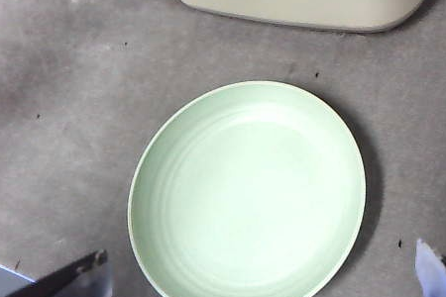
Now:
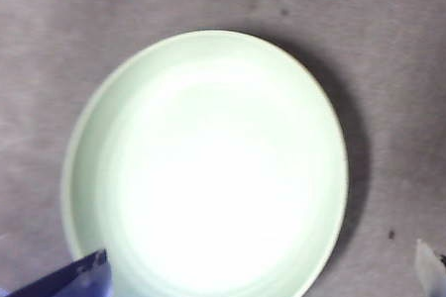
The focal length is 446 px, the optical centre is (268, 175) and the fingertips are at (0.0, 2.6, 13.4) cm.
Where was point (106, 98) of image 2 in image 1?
[170, 129]
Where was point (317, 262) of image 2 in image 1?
[337, 262]
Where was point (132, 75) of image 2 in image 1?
[193, 113]
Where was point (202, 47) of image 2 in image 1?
[253, 93]
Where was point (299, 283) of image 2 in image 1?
[321, 279]
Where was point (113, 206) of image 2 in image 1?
[166, 215]
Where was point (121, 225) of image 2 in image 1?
[171, 229]
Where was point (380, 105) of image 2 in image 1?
[391, 144]
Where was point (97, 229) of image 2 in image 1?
[151, 233]
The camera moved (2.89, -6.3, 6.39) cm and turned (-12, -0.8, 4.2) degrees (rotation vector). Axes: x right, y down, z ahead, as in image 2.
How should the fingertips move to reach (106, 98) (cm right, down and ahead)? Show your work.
In image 1: (170, 129)
Lens distortion: small
Without the rotation = (170, 129) rotated by (12, 0.8, -4.2) degrees = (166, 39)
Disparity in x = 166 − 106 = 60 px
Pixels from centre = 166 − 268 = -102 px
Depth = (focal length × move right − pixels from centre × move ahead) ÷ disparity = (446 × 2.89 − (-102) × 6.39) ÷ 60 = (1288.94 − (-651.78)) ÷ 60 = 1940.72 ÷ 60 = 32.3 cm
Right of the camera = (x − centre x) × depth ÷ focal length = (106 − 268) × 32.3 ÷ 446 = -11.7 cm
Down from the camera = (y − centre y) × depth ÷ focal length = (98 − 175) × 32.3 ÷ 446 = -5.6 cm
From the fingertips = (right, down, depth) − fingertips = (-11.7, -5.6, 32.3) − (0.0, 2.6, 13.4) = (-11.7, -8.2, 18.9) cm
Between the fingers? no
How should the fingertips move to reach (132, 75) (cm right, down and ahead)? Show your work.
In image 1: (193, 113)
Lens distortion: small
Without the rotation = (193, 113) rotated by (12, 0.8, -4.2) degrees = (188, 20)
Disparity in x = 188 − 132 = 56 px
Pixels from centre = 188 − 268 = -80 px
Depth = (focal length × move right − pixels from centre × move ahead) ÷ disparity = (446 × 2.89 − (-80) × 6.39) ÷ 56 = (1288.94 − (-511.2)) ÷ 56 = 1800.14 ÷ 56 = 32.1 cm
Right of the camera = (x − centre x) × depth ÷ focal length = (132 − 268) × 32.1 ÷ 446 = -9.8 cm
Down from the camera = (y − centre y) × depth ÷ focal length = (75 − 175) × 32.1 ÷ 446 = -7.2 cm
From the fingertips = (right, down, depth) − fingertips = (-9.8, -7.2, 32.1) − (0.0, 2.6, 13.4) = (-9.8, -9.8, 18.7) cm
Between the fingers? no
